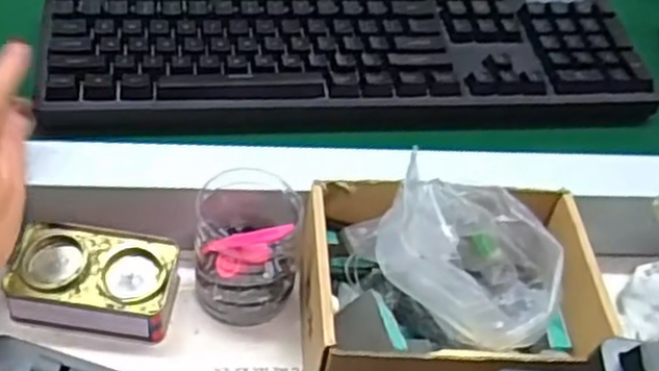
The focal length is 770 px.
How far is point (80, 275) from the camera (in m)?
0.47
